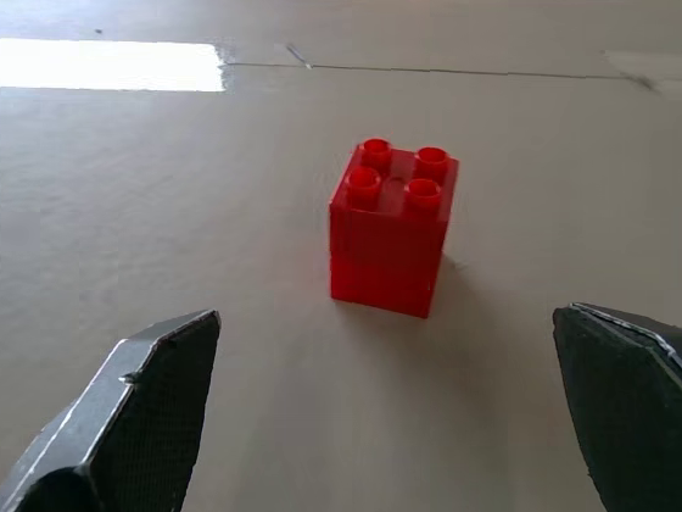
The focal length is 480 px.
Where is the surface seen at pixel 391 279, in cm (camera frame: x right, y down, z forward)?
(1.5, 0.7, 13.8)

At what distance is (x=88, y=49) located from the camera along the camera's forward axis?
0.27m

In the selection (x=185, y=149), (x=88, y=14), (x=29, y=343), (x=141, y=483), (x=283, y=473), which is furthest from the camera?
(x=88, y=14)

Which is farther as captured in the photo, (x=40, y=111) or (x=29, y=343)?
(x=40, y=111)

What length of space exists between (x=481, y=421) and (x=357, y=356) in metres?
0.04

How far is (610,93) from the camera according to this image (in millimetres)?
241

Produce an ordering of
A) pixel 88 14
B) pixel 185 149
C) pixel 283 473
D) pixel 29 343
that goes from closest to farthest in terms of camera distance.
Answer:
pixel 283 473
pixel 29 343
pixel 185 149
pixel 88 14

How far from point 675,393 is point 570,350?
0.03 metres

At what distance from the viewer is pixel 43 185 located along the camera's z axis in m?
0.18

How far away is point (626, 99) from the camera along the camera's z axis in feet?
0.78

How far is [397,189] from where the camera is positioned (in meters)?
0.13

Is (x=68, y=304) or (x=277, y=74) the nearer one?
(x=68, y=304)

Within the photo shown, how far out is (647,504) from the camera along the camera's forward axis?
0.221 feet

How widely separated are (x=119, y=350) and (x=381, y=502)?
6.5 cm

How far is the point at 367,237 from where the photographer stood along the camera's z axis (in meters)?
0.13

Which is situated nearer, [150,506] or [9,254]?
[150,506]

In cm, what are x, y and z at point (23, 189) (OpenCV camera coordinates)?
(-12.0, -2.5, 18.2)

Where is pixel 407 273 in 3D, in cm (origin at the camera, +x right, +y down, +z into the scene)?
(1.9, 0.5, 13.5)

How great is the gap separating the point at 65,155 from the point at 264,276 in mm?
111

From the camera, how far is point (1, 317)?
0.14 m

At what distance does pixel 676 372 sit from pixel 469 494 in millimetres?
56

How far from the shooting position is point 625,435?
7.2cm

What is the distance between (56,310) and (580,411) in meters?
0.14
